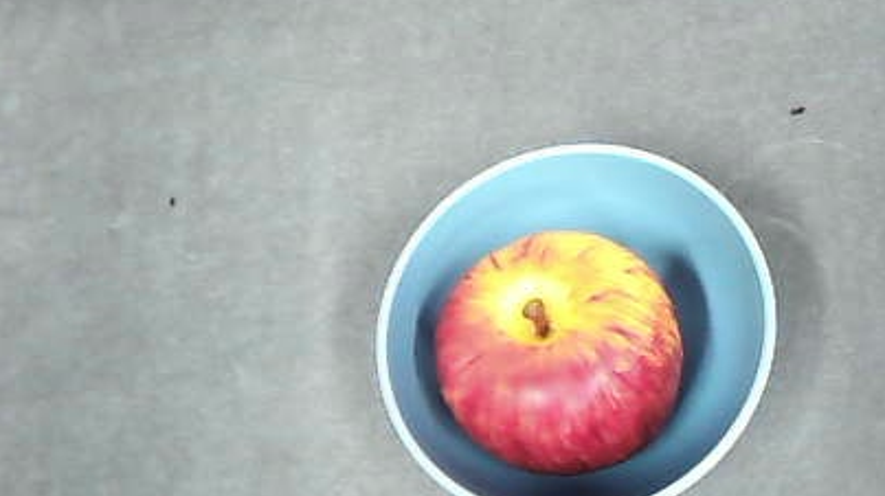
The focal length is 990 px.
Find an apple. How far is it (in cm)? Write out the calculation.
Location: (556, 350)
Endpoints: (435, 352), (684, 352)
Size in pixels = 684 - 435 = 249 px
Real size ≈ 7.4 cm
Depth = focal length · real size / size in pixels = 990 · 7.4 / 249 = 29.4 cm
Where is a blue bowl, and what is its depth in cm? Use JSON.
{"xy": [719, 260], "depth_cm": 30.9}
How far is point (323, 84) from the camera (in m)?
0.406
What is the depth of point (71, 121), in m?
0.427
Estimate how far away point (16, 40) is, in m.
0.445
